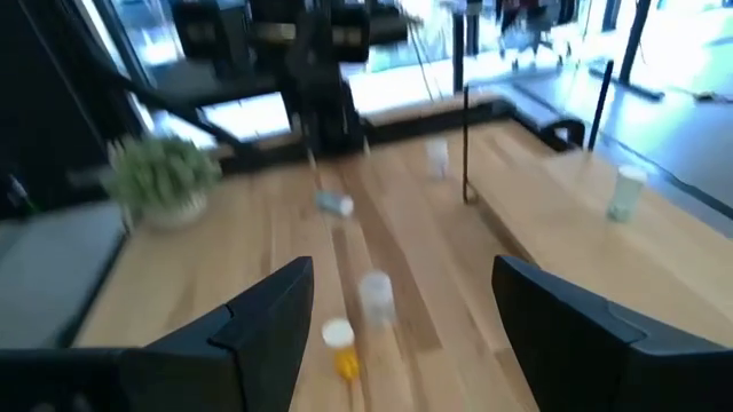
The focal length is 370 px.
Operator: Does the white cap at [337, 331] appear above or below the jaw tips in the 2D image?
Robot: Below.
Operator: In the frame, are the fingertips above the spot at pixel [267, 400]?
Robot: Yes.
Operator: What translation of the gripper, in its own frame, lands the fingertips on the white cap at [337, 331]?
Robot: Left: 1.7 inches, then down: 6.5 inches, then forward: 6.9 inches.
